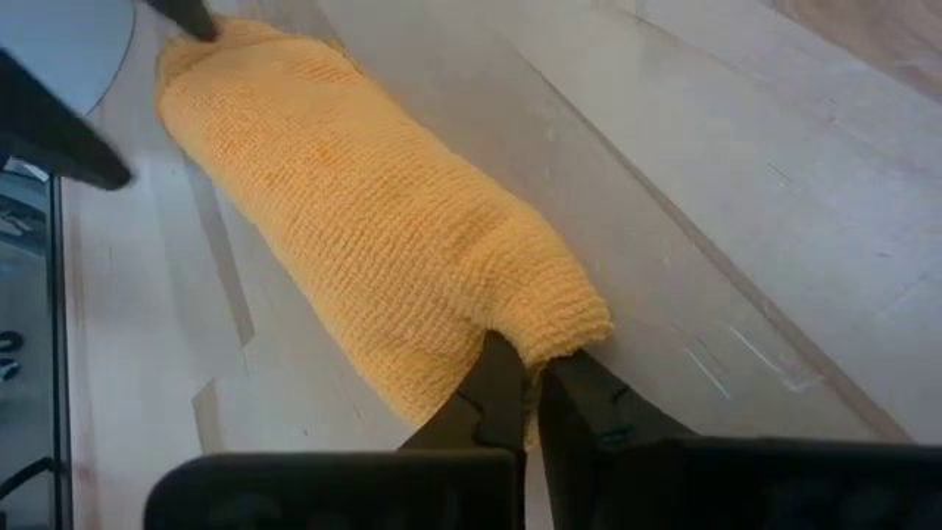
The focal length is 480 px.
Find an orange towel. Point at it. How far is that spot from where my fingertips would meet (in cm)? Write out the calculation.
Where the fingertips would meet: pixel (519, 348), depth: about 10.9 cm
Orange towel: pixel (427, 262), depth: about 9.9 cm
Ahead = object depth - fingertip depth = 9.9 - 10.9 = -1.0 cm
Right of the fingertips: about -2.0 cm
Down from the fingertips: about -1.9 cm
Total distance = sqrt(ahead^2 + right^2 + down^2) = sqrt((-1.0)^2 + (-2.0)^2 + (-1.9)^2) = 2.9 cm
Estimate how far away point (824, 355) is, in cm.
8.0
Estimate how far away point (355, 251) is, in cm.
10.5
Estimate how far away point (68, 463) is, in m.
0.199
